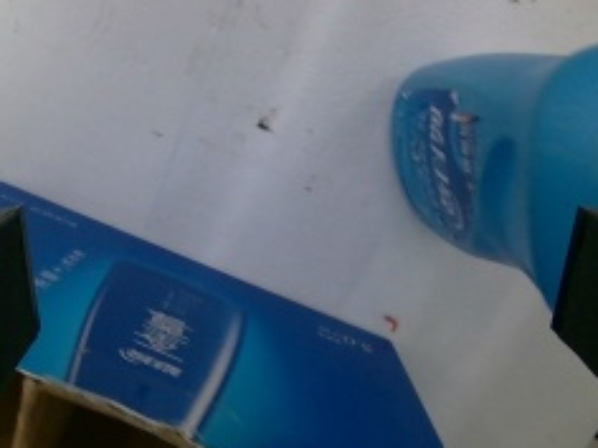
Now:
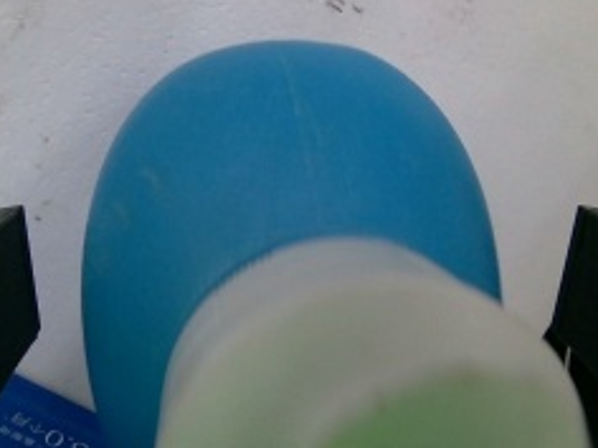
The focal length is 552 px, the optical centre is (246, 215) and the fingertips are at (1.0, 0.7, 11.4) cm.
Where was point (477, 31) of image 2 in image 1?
out of view
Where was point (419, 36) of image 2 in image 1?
[582, 10]
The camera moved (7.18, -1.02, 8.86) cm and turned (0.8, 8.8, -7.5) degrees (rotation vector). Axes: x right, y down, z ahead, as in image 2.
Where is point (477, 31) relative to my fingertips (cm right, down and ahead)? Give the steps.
In image 1: out of view, so can't triangulate
Estimated depth: about 22.1 cm
Right of the camera = (x - centre x) * depth / focal length = (477 - 246) * 22.1 / 552 = 9.2 cm
Down from the camera = (y - centre y) * depth / focal length = (31 - 215) * 22.1 / 552 = -7.4 cm
Offset = (right, down, depth) - fingertips = (9.2, -7.4, 22.1) - (1.0, 0.7, 11.4) = (8.2, -8.1, 10.7) cm
Between the fingers? no
